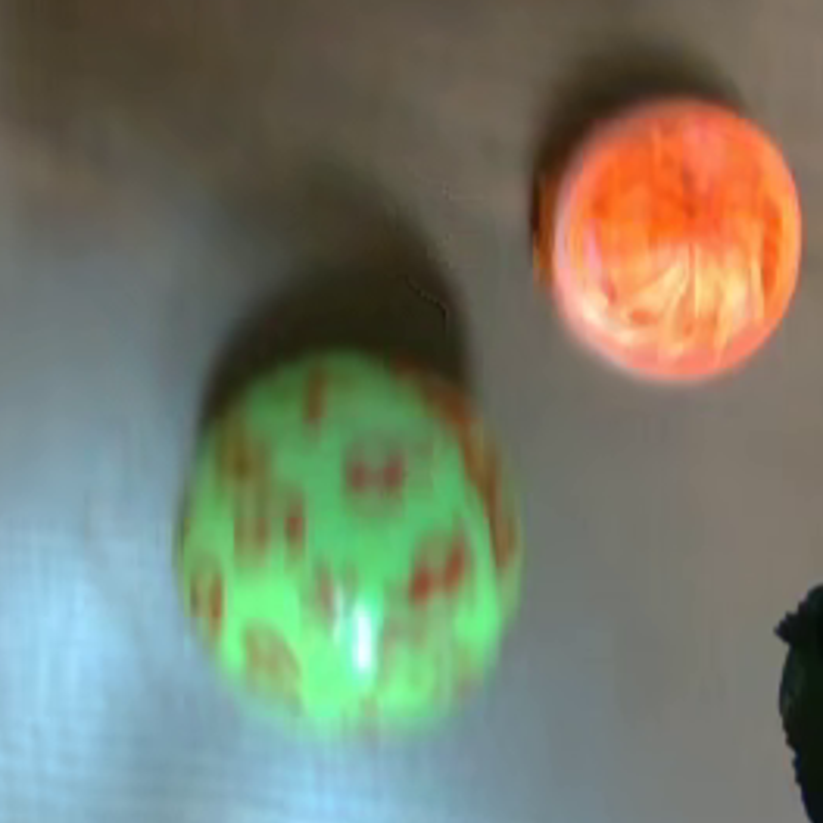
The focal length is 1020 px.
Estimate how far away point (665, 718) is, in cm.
24.0
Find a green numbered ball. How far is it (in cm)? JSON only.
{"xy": [350, 525], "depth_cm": 16.3}
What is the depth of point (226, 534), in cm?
17.1
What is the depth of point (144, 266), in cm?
22.0
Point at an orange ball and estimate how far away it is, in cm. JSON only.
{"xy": [668, 207], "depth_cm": 20.2}
